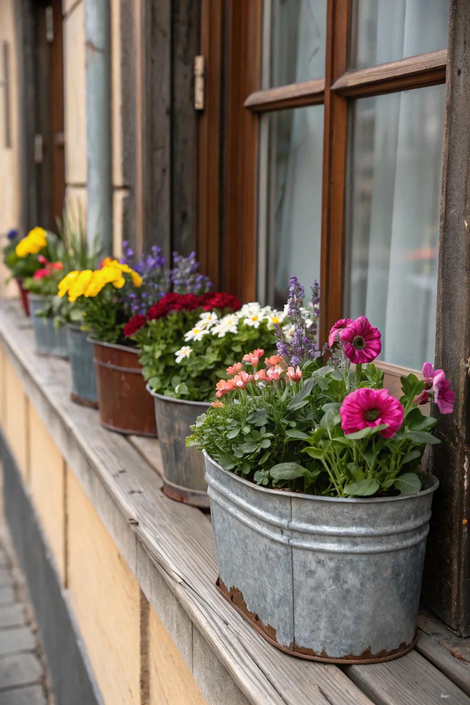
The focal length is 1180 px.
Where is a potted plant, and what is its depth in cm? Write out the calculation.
Location: (323, 493)
Edges: (295, 282), (332, 660)
Size in pixels = √((332 - 295)² + (660 - 282)²) = 380 px
Real size ≈ 48.8 cm
Distance = focal length × real size / size in pixels = 1180 × 48.8 / 380 = 151.5 cm
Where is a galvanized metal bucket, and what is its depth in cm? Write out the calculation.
Location: (322, 567)
Edges: (213, 525), (418, 603)
Size in pixels = √((418 - 213)² + (603 - 525)²) = 219 px
Real size ≈ 28.0 cm
Distance = focal length × real size / size in pixels = 1180 × 28.0 / 219 = 150.9 cm
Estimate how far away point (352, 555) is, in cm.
148.2
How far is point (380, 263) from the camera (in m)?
1.943
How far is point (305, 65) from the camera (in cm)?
210.7
